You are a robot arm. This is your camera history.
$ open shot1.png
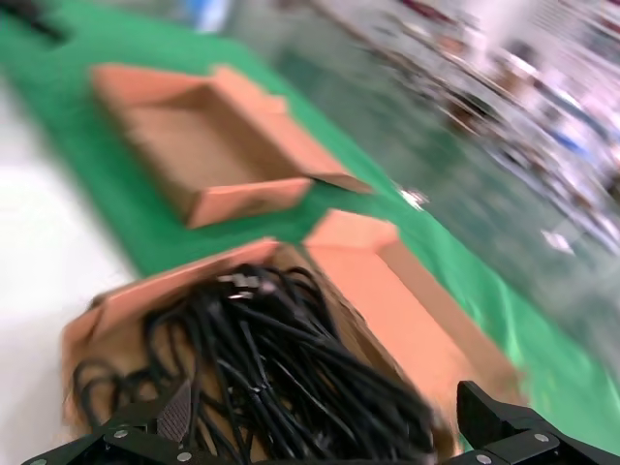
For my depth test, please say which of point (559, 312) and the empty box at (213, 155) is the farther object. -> Point (559, 312).
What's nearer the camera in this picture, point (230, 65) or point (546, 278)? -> Point (230, 65).
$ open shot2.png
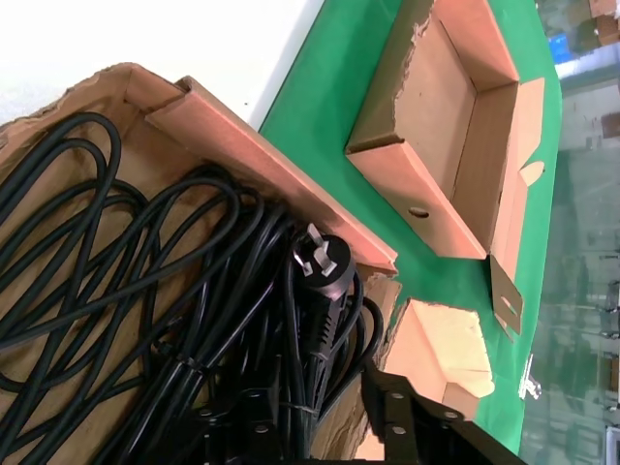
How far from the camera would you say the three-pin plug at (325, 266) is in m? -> 0.2 metres.
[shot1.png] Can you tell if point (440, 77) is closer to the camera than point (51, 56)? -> Nope.
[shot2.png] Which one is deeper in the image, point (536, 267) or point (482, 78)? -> Point (536, 267).
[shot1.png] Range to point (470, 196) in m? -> 3.1 metres.
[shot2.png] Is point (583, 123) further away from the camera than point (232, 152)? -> Yep.
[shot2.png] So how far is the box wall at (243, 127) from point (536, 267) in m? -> 0.6 metres.
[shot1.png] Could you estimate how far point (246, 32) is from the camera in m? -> 3.7 metres.
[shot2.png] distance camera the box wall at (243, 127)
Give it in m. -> 0.2 metres.
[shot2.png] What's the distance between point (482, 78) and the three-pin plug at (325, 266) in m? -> 0.4 metres.
